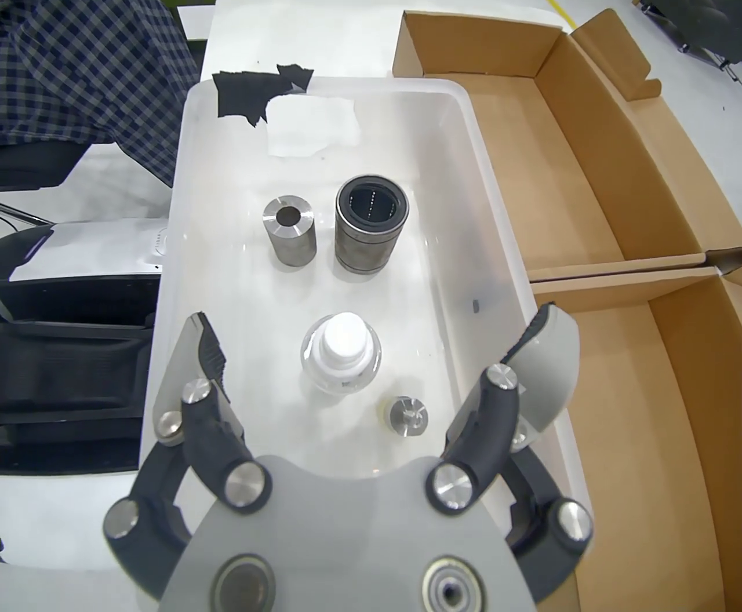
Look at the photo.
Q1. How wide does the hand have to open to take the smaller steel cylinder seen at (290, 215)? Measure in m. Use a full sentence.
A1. The smaller steel cylinder seen at (290, 215) has a width of 0.035 m.

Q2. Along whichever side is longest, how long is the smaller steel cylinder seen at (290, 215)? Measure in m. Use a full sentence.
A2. The longest measurement of the smaller steel cylinder seen at (290, 215) is around 0.058 m.

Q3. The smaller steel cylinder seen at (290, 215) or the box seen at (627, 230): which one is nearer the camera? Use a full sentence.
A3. The nearer to the camera, of the smaller steel cylinder seen at (290, 215) and the box seen at (627, 230), is the smaller steel cylinder.

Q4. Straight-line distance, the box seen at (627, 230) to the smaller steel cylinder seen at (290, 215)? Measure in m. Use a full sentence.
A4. The box seen at (627, 230) and the smaller steel cylinder seen at (290, 215) are 0.342 m apart.

